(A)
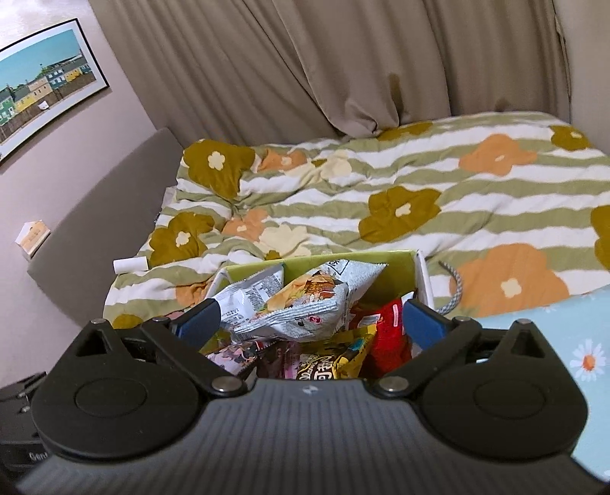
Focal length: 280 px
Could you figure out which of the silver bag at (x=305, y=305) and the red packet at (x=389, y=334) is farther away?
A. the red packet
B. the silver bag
A.
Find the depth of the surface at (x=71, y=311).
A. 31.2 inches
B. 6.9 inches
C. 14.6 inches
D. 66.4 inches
A.
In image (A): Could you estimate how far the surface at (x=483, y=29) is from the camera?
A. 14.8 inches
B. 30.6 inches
B.
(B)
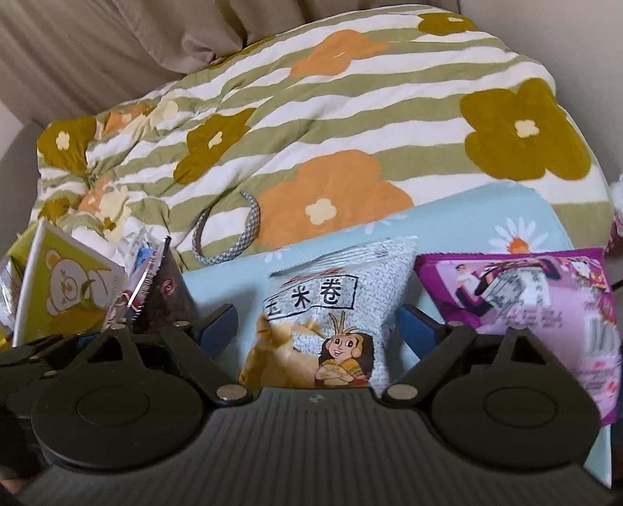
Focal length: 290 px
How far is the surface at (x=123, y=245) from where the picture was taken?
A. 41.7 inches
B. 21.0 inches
B.
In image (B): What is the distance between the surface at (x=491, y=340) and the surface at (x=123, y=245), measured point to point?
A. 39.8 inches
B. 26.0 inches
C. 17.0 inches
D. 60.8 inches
B.
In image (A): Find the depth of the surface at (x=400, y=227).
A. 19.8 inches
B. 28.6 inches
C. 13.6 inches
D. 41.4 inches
B.
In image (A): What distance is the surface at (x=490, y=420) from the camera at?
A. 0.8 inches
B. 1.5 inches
B.
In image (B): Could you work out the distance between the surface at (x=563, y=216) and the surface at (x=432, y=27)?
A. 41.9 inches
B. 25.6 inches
B.
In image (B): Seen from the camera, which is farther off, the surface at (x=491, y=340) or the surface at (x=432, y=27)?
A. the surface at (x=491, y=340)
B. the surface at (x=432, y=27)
B.
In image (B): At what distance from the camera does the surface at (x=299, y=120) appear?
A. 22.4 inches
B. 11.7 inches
A.
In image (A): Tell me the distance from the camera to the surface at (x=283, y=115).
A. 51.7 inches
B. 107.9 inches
A.
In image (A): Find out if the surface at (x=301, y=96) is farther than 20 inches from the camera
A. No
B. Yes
B.
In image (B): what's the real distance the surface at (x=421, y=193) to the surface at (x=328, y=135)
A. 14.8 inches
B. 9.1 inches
B.
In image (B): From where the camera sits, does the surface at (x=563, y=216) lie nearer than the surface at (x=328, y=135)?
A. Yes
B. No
A.
